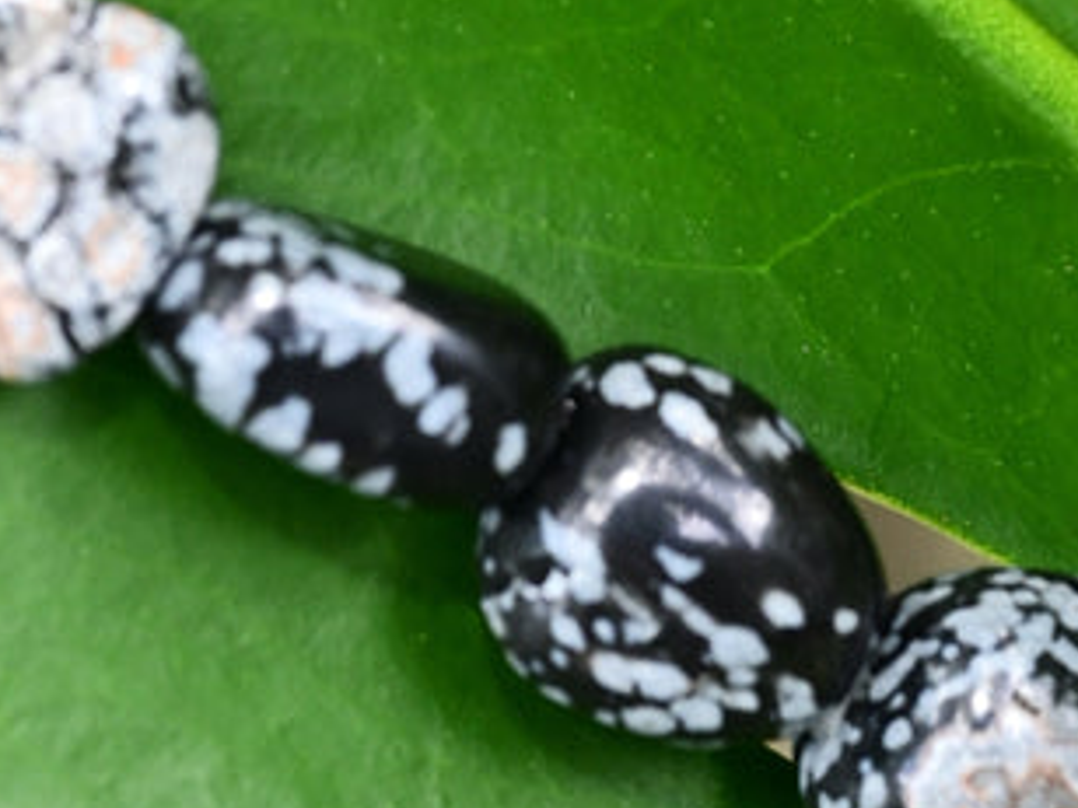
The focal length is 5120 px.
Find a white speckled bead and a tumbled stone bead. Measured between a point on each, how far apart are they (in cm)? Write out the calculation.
White speckled bead: pixel (5, 159), depth ≈ 16.7 cm
Tumbled stone bead: pixel (355, 355), depth ≈ 16.7 cm
Gap in the image plane ≈ 1.3 cm
Depth gap = 16.7 − 16.7 = 0.0 cm
Distance = √(gap in the image plane² + depth gap²) = √(1.3² + 0.0²) = 1.3 cm
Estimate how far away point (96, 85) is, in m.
0.168
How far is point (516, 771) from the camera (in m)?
0.172
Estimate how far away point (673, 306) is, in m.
0.178
